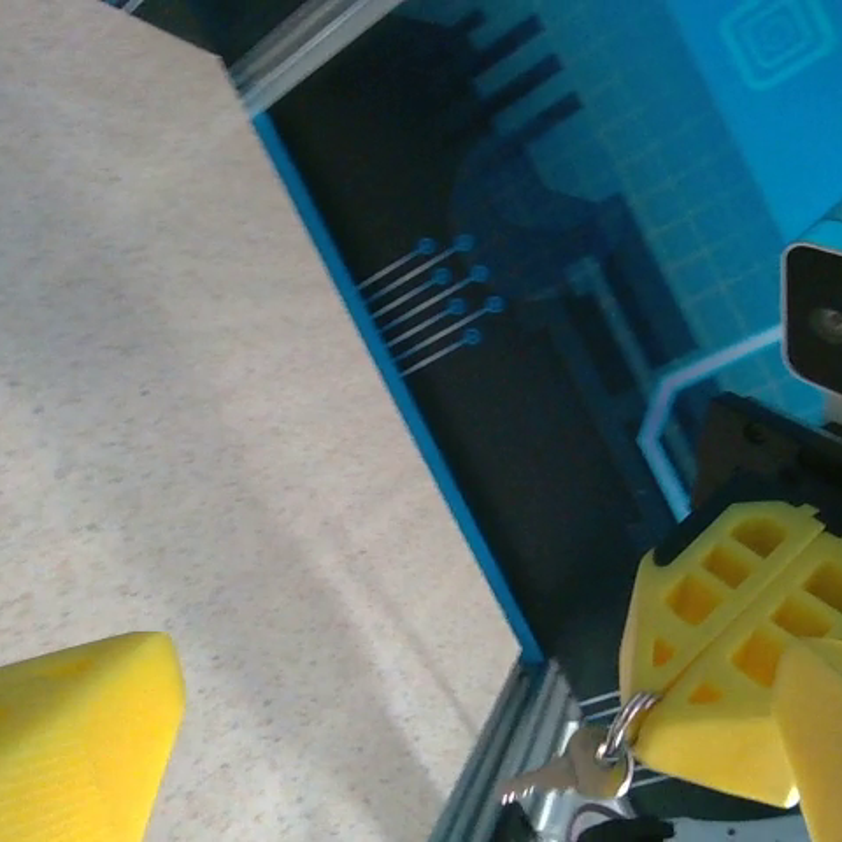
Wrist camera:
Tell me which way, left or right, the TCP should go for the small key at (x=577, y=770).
Right, judging by the image.

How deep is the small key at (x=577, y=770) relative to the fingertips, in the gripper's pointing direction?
0.025 meters forward.

